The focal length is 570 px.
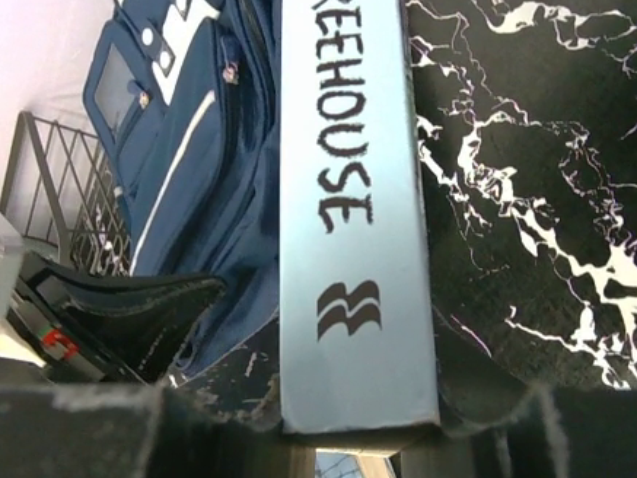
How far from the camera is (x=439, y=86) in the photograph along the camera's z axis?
0.355m

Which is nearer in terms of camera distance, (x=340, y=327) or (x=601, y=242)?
(x=340, y=327)

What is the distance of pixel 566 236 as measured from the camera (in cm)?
29.1

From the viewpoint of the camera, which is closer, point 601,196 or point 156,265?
point 601,196

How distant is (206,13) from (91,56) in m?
0.336

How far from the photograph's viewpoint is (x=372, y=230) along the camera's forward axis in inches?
2.84

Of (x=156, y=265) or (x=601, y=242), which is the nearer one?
(x=601, y=242)

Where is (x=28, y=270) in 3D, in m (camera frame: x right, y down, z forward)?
(-0.148, 0.016, 0.304)

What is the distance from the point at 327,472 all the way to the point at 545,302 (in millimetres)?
203

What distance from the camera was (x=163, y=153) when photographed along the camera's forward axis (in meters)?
0.491

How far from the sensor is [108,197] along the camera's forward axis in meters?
0.798

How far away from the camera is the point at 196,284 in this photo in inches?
14.35

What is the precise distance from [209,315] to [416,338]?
1.100 feet

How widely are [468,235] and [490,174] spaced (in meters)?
0.039

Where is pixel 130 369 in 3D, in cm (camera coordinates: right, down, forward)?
(-10.4, 7.3, 33.1)

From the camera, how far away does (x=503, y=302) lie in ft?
1.054

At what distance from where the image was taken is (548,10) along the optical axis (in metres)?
0.296

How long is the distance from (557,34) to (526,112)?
44 millimetres

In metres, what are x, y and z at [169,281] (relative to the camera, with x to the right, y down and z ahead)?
(-0.090, 0.026, 0.358)

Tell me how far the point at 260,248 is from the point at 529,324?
0.169 m

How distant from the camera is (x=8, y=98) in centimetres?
70.0

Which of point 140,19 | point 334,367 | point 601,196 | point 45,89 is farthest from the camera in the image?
point 45,89

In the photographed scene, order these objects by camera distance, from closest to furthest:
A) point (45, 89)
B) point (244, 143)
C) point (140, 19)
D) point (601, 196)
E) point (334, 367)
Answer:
point (334, 367), point (601, 196), point (244, 143), point (140, 19), point (45, 89)
